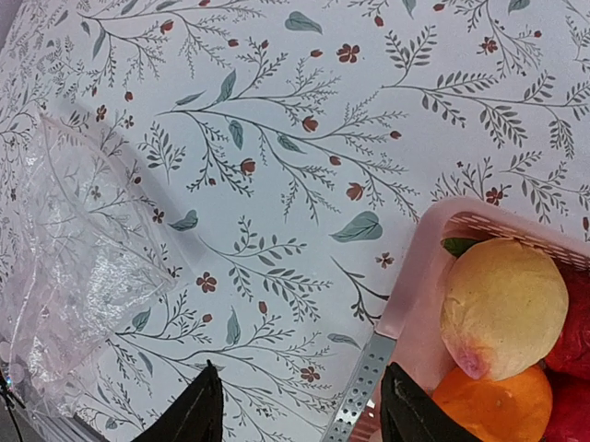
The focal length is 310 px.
Q: distance between the spot at (333,122) and the spot at (174,301)?
A) 18.6 centimeters
B) 39.4 centimeters
=> A
Which is at a greater distance from the camera, the spot at (174,301) or the spot at (354,160)?
A) the spot at (174,301)
B) the spot at (354,160)
=> A
How far is the spot at (333,122) from me, looking through this camera?
A) 20.6 centimeters
B) 10.9 centimeters
=> A
Determine the distance from the spot at (354,160) to the spot at (276,158).
A) 5.4 centimeters
B) 3.3 centimeters
C) 14.9 centimeters
D) 9.0 centimeters
=> A
Does the spot at (280,115) appear closer to the camera than the spot at (132,226) in this picture?
A) No
B) Yes
=> B
what's the real distance the spot at (132,226) to the spot at (280,115)
A) 100.8 centimeters
B) 29.2 centimeters
C) 15.7 centimeters
D) 54.3 centimeters
=> C
How far away from the viewer does the spot at (276,158) sit?
A) 5.3 centimeters
B) 10.7 centimeters
C) 43.4 centimeters
D) 21.6 centimeters
=> D
